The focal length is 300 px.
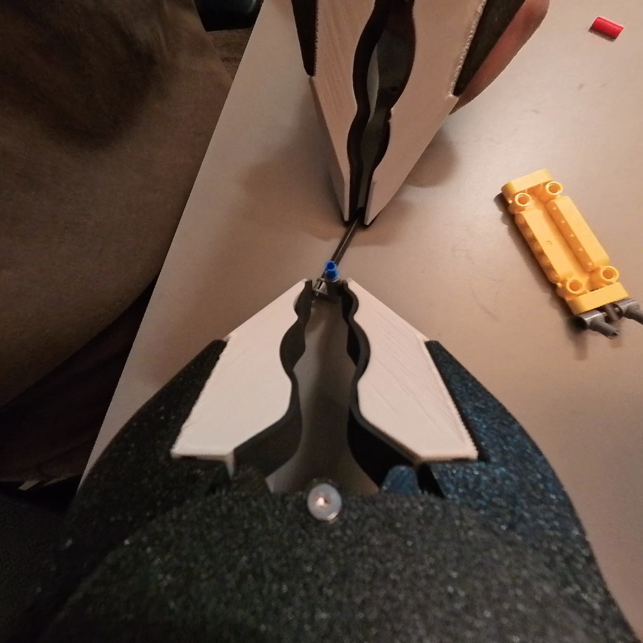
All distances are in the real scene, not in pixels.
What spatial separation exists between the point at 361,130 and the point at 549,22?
15.4 centimetres

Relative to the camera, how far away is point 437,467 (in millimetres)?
62

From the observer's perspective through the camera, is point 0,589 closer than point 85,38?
No

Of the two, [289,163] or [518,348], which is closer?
[518,348]

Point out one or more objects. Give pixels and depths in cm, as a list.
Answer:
- axle (344,242): 15.6 cm
- small grey connector (322,291): 15.2 cm
- blue pin (331,269): 12.8 cm

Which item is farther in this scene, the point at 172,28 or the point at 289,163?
the point at 172,28

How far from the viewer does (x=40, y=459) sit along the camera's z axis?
204 mm

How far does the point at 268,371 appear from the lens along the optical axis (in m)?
0.085

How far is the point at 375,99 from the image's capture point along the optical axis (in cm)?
16.5

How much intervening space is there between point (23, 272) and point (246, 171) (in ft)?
0.384

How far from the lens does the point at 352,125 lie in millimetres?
129

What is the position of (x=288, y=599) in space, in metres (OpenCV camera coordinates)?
(-0.005, 0.038, 0.043)

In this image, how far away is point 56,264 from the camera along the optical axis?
0.458 ft

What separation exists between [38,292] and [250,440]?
0.134m

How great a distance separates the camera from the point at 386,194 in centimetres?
14.3

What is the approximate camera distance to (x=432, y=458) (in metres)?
0.063

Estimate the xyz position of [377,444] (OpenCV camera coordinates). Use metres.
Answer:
(0.013, 0.029, 0.071)

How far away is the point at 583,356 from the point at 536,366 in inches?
0.84
